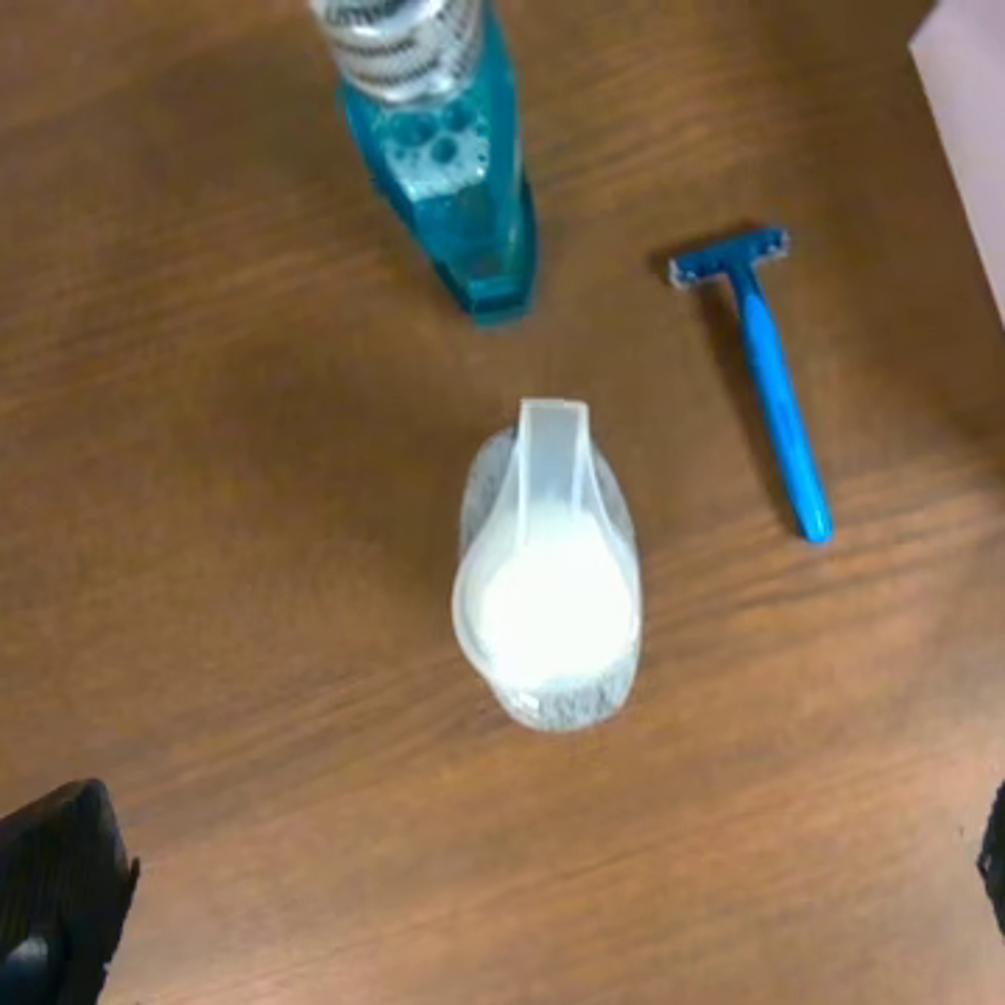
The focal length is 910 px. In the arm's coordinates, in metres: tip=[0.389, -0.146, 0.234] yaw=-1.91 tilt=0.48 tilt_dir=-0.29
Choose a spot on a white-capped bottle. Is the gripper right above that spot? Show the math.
White-capped bottle: pixel (548, 582)
Going straight down, the gripper lands at: (570, 688)
Gap right in the image ≈ -0.004 m
Gap up in the image ≈ 0.021 m
Image right, in the arm's axes = (cos(yaw), sin(yaw)) = (cos(-1.91), sin(-1.91)) = (-0.333, -0.943)
Image up, in the arm's axes = (-sin(yaw), cos(yaw)) = (0.943, -0.333)
Move = gap right * image right + gap up * image up = -0.004 * (-0.333, -0.943) + 0.021 * (0.943, -0.333) = (0.021, -0.003) m
Target = tip + move = (0.389, -0.146) + (0.021, -0.003) = (0.410, -0.149) m
Length of the move = sqrt(0.021^2 + (-0.003)^2) = 0.021 m
Lined up (within 0.02 m)? 0.021 >= 0.02, so no
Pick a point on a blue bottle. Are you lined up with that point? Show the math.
Blue bottle: pixel (436, 154)
Going straight down, the gripper lands at: (570, 688)
Gap right in the image ≈ -0.032 m
Gap up in the image ≈ 0.114 m
Image right, in the arm's axes = (cos(yaw), sin(yaw)) = (cos(-1.91), sin(-1.91)) = (-0.333, -0.943)
Image up, in the arm's axes = (-sin(yaw), cos(yaw)) = (0.943, -0.333)
Move = gap right * image right + gap up * image up = -0.032 * (-0.333, -0.943) + 0.114 * (0.943, -0.333) = (0.118, -0.008) m
Target = tip + move = (0.389, -0.146) + (0.118, -0.008) = (0.507, -0.154) m
Length of the move = sqrt(0.118^2 + (-0.008)^2) = 0.118 m
Lined up (within 0.02 m)? 0.118 >= 0.02, so no
